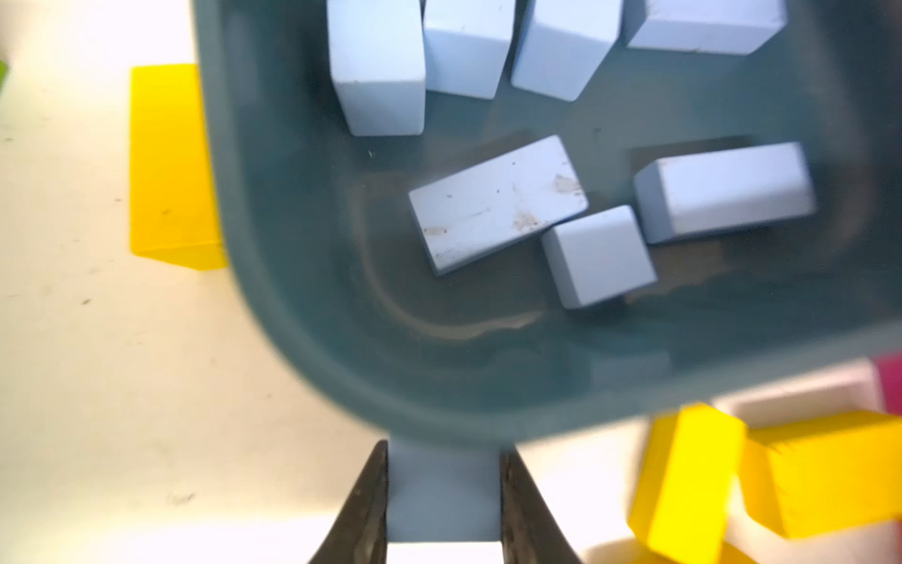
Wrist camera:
1. Is the pixel column number of the yellow block at (165, 161) higher than that of the image's centre column? Answer in JSON.
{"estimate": "no"}
2. If this shot were displayed unmirrored, unlike a selfie preview, is the yellow block at (165, 161) on the right or left of the blue building blocks? Answer in JSON.
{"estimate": "left"}
